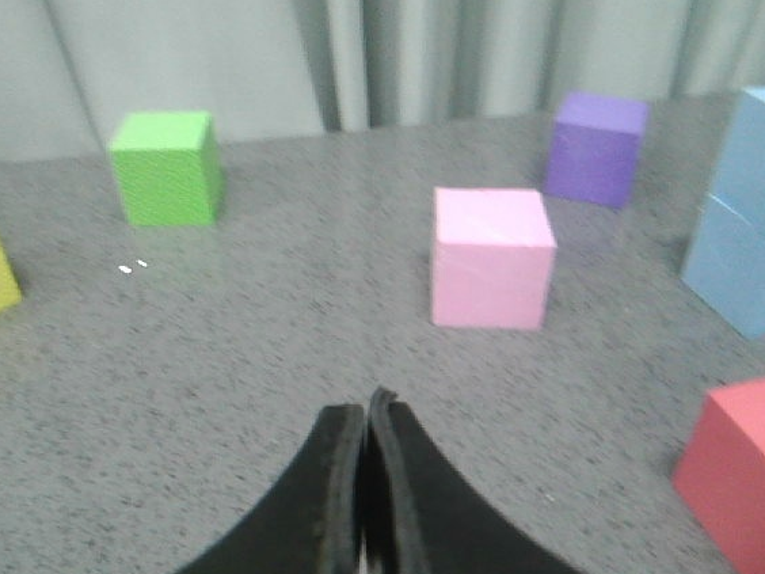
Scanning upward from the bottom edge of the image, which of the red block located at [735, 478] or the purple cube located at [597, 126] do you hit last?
the purple cube
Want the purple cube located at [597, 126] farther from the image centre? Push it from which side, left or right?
left
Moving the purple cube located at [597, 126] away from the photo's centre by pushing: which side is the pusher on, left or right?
left
